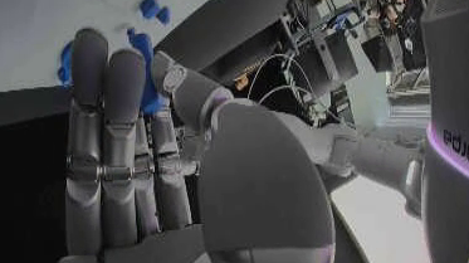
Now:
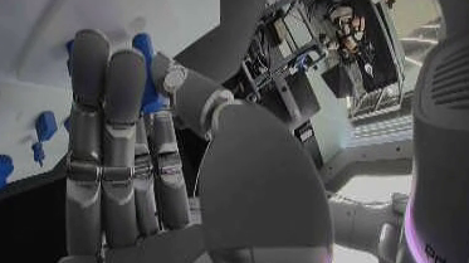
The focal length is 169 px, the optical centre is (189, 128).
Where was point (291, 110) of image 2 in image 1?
[328, 70]
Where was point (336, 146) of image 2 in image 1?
[371, 123]
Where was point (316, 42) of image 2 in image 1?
[356, 4]
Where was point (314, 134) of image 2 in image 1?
[351, 105]
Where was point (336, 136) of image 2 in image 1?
[372, 112]
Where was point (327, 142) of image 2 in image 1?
[362, 117]
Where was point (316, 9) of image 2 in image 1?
out of view
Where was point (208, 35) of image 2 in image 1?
out of view
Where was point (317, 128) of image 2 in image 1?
[354, 100]
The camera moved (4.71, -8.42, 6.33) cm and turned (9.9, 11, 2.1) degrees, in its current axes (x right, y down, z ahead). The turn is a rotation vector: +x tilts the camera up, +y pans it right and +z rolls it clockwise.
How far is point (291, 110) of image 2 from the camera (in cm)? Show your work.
Same point in image 1: (328, 70)
Lens distortion: too large to triangulate
Depth by eye ≈ 109.4 cm
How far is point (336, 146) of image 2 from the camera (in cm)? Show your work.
Same point in image 1: (371, 123)
Lens distortion: too large to triangulate
Depth by eye ≈ 271.5 cm
